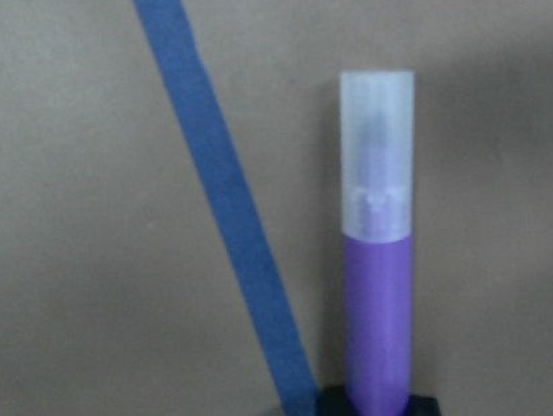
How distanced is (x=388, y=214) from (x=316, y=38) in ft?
0.135

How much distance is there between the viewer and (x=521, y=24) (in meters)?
0.127

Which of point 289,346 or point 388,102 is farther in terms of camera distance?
point 289,346

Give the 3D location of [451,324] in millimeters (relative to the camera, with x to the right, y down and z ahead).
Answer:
(42, 28, 147)

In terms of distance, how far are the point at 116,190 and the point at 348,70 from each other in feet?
0.198

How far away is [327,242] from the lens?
0.145m

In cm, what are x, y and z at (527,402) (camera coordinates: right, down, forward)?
(6.3, 4.9, 15.0)

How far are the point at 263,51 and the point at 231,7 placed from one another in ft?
0.037

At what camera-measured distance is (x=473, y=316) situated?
5.74 inches

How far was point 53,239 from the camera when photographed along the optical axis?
0.502 feet

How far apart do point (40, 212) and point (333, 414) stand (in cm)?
8.4

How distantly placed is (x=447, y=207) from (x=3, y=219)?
105 mm

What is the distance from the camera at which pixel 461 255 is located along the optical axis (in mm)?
142

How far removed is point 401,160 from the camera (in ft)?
0.427

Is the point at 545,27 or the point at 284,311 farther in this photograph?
the point at 284,311

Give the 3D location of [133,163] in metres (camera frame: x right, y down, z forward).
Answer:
(-0.033, -0.010, 0.146)

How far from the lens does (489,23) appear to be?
0.128 m

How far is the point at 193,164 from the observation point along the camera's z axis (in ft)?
0.472

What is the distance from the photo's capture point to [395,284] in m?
0.136

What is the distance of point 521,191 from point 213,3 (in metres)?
0.080
